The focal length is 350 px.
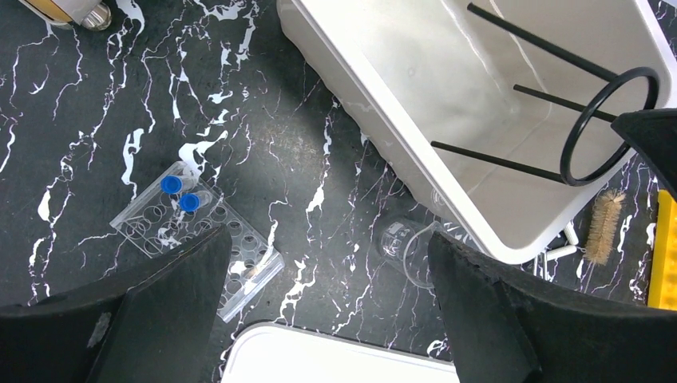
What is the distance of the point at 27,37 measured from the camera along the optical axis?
0.924ft

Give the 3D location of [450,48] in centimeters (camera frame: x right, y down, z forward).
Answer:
(12.8, -15.9, 37.1)

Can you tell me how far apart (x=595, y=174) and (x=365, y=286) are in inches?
9.23

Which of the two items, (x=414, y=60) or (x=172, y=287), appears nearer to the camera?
(x=172, y=287)

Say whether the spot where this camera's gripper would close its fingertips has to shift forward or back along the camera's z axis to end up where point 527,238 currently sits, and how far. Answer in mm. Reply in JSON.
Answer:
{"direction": "forward", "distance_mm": 106}

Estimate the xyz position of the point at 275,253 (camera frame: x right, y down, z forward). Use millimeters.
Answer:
(-58, 59, 349)

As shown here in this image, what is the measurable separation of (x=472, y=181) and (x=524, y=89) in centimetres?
12.5

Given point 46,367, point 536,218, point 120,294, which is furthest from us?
point 536,218

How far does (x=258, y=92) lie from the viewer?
0.331 m

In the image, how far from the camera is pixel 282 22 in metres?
0.308

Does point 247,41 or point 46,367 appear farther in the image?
point 247,41

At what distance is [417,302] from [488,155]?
0.611ft

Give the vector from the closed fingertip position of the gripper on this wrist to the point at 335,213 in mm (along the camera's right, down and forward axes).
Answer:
(6, 2, 213)

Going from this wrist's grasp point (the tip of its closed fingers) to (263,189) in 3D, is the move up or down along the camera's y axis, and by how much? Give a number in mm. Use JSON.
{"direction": "up", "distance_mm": 23}

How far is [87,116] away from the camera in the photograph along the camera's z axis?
0.978 ft

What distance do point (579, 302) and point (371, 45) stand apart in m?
0.327

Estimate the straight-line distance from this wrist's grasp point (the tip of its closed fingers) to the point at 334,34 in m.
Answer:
0.121

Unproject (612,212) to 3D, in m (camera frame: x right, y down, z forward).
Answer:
(0.351, 0.022, 0.427)

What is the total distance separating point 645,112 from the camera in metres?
0.230

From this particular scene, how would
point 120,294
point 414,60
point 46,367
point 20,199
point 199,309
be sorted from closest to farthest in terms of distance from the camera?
point 46,367
point 120,294
point 199,309
point 20,199
point 414,60

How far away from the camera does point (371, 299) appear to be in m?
0.384

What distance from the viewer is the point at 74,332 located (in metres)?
0.061

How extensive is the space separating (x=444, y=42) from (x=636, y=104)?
0.182 metres

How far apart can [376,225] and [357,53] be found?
211 millimetres

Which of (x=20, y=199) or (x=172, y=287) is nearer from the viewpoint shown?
(x=172, y=287)

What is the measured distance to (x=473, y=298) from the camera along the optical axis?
0.335ft

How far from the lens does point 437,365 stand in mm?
404
